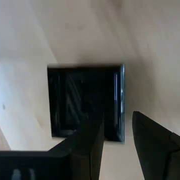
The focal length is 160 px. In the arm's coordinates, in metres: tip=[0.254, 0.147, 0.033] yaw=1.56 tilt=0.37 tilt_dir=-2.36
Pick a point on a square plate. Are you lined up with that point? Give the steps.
Square plate: at (85, 100)
Where the gripper would land: (126, 112)
Gap right in the picture ≈ -0.034 m
Gap up in the picture ≈ 0.009 m
Picture right, in the arm's axes = (cos(yaw), sin(yaw)) = (cos(1.56), sin(1.56)) = (0.011, 1.000)
Picture up, in the arm's axes = (-sin(yaw), cos(yaw)) = (-1.000, 0.011)
Move = gap right * picture right + gap up * picture up = -0.034 * (0.011, 1.000) + 0.009 * (-1.000, 0.011) = (-0.009, -0.034) m
Goal = tip + move = (0.254, 0.147) + (-0.009, -0.034) = (0.245, 0.113) m
Distance to move = sqrt((-0.009)^2 + (-0.034)^2) = 0.035 m
Lined up (within 0.02 m)? 0.035 >= 0.02, so no
